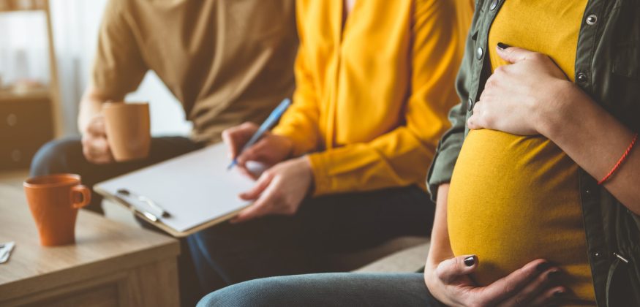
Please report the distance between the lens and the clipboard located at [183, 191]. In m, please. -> 1.495 m.
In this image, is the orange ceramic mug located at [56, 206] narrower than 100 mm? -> Yes.
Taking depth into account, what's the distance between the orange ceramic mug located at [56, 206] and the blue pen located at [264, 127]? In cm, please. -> 38.2 cm.
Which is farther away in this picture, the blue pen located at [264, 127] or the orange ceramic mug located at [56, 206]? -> The blue pen.
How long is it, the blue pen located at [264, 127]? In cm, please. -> 15.3 cm.
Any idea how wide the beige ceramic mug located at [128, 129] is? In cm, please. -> 7.0 cm.
